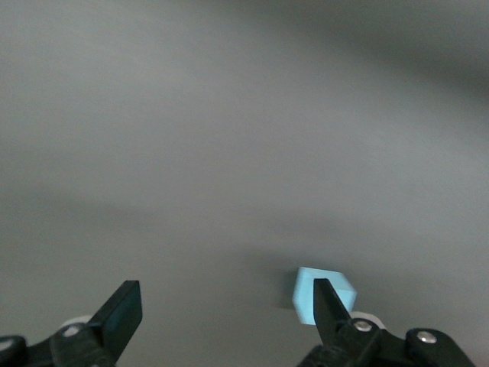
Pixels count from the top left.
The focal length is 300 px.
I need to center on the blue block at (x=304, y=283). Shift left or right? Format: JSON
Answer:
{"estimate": "right"}
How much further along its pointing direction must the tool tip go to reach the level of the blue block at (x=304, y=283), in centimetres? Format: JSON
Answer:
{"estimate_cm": 27.6}
